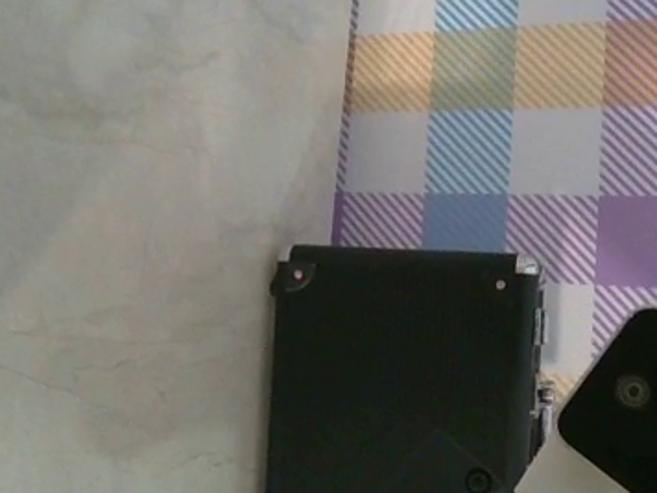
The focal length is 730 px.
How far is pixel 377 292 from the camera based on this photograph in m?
0.547

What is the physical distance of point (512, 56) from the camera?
2.449 feet

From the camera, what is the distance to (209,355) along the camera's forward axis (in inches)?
20.16

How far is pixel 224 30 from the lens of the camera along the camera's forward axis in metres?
0.521

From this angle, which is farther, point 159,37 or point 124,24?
point 159,37

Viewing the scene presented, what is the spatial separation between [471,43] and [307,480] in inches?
18.78

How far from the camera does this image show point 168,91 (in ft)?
1.510

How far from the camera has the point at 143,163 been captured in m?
0.438

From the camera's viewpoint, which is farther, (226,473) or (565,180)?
(565,180)

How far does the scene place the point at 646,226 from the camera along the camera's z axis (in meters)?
0.675

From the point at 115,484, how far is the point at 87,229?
14.8 cm

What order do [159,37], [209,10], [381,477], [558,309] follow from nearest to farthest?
[159,37], [209,10], [381,477], [558,309]

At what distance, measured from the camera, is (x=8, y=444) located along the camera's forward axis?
347mm

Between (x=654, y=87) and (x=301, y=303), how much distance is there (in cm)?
40.9

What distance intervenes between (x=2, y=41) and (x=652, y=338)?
12.00 inches

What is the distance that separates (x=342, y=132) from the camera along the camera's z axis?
0.804 m

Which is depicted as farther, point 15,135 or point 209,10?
point 209,10

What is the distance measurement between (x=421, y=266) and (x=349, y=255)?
59 mm

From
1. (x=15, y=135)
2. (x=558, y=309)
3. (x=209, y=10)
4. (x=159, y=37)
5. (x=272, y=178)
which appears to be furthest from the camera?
(x=558, y=309)

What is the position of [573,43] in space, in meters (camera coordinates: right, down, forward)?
(0.248, -0.205, 0.725)

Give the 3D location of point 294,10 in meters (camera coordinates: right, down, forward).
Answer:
(-0.028, -0.200, 0.625)

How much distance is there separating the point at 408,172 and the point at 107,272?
42.6cm

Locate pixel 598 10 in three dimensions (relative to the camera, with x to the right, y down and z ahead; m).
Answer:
(0.273, -0.238, 0.720)
